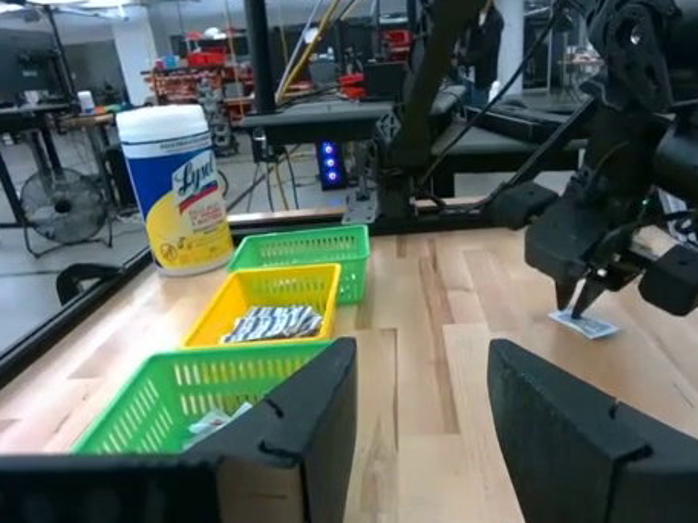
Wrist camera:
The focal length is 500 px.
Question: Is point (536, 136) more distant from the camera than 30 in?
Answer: yes

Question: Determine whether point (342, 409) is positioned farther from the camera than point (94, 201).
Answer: no

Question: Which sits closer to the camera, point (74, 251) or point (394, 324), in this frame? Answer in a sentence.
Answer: Of the two, point (74, 251) and point (394, 324), the one nearest the camera is point (394, 324).

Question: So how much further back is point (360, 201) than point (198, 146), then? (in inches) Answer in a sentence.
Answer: Along the optical axis, point (360, 201) is offset behind point (198, 146) by 7.7 in.

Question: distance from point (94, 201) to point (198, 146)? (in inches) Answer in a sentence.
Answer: The segment joining point (94, 201) and point (198, 146) has a length of 130.7 in.

